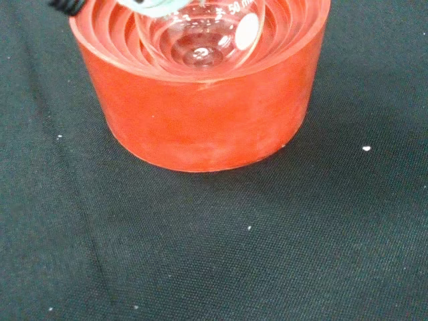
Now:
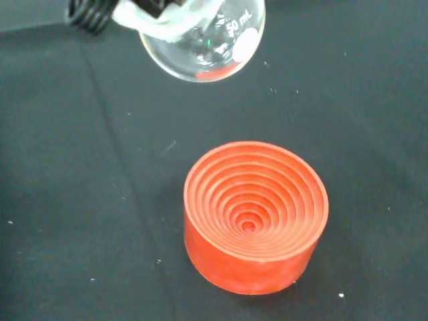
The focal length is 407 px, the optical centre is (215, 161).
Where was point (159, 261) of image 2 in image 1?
[59, 136]
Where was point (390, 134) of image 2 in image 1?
out of view
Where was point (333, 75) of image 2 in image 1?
out of view
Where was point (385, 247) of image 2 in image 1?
out of view
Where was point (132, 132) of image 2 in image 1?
out of view
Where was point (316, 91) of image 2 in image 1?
out of view
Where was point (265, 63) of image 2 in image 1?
out of view
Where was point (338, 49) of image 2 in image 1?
out of view
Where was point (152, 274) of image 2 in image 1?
[46, 156]
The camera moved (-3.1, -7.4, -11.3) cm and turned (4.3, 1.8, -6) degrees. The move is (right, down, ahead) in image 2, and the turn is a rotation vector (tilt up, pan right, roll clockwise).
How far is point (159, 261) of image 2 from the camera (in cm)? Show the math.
Match in image 1: (59, 136)
Lens distortion: small
With the camera's turn undone = (59, 136) rotated by (-4.3, -1.8, 6) degrees = (47, 149)
Shift in x = 47 − 159 = -112 px
Pixels from centre = 47 − 215 = -168 px
Depth = (focal length × move right − pixels from centre × move ahead) / shift = (407 × (-3.1) − (-168) × (-11.3)) / (-112) = (-1261.7 − 1898.4) / (-112) = -3160.1 / (-112) = 28.2 cm
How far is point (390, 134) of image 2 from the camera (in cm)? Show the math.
Match in image 1: out of view, so can't triangulate
Estimated depth ≈ 37.9 cm
